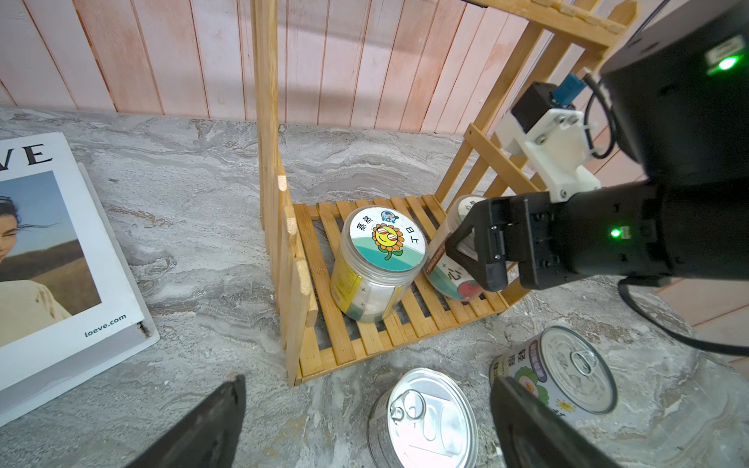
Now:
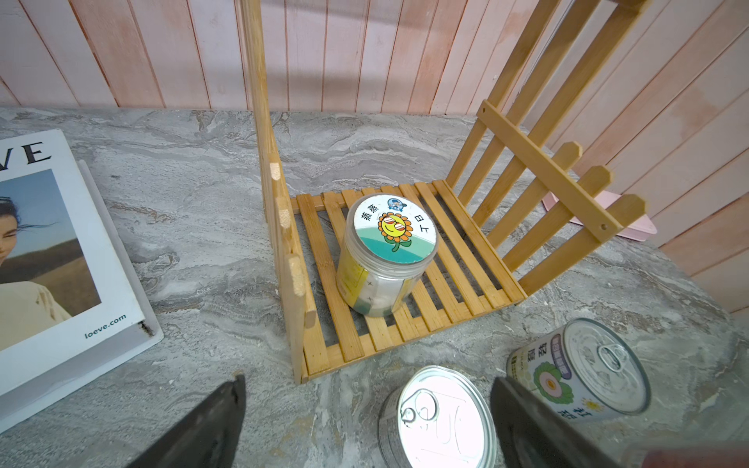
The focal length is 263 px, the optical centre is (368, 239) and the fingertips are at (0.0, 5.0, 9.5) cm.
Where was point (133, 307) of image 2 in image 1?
[133, 307]
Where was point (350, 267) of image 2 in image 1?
[345, 274]
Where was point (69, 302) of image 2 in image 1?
[69, 301]
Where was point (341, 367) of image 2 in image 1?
[333, 370]
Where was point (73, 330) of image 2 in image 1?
[73, 329]
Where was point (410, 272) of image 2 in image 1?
[401, 279]
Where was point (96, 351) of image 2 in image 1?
[94, 351]
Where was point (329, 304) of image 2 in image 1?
[322, 309]
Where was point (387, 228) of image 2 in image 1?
[380, 238]
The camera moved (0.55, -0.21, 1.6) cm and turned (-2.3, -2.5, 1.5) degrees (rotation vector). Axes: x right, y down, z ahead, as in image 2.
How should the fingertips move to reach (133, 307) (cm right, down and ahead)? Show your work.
In image 1: (133, 307)
Lens distortion: small
With the camera's turn undone = (133, 307) rotated by (2.3, 2.5, -1.5) degrees = (157, 299)
Parallax in x = 157 - 133 = 24 px
Pixels from centre = 157 - 368 = -211 px
Depth = (focal length × move right - pixels from centre × move ahead) / parallax = (263 × 0.55 - (-211) × 1.6) / 24 = (144.65 - (-337.6)) / 24 = 482.25 / 24 = 20.1 cm
Right of the camera ≈ -18.0 cm
Down from the camera ≈ 4.9 cm
Offset = (right, down, depth) - fingertips = (-18.0, 4.9, 20.1) - (0.0, 5.0, 9.5) = (-18.0, -0.1, 10.6) cm
Between the fingers? no
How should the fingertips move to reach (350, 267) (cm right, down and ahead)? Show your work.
In image 1: (345, 274)
Lens distortion: small
With the camera's turn undone = (345, 274) rotated by (2.3, 2.5, -1.5) degrees = (357, 264)
Parallax in x = 357 - 350 = 7 px, too small to triangulate
Estimated depth ≈ 23.0 cm
Right of the camera ≈ -1.5 cm
Down from the camera ≈ 2.3 cm
Offset = (right, down, depth) - fingertips = (-1.5, 2.3, 23.0) - (0.0, 5.0, 9.5) = (-1.5, -2.7, 13.5) cm
Between the fingers? no
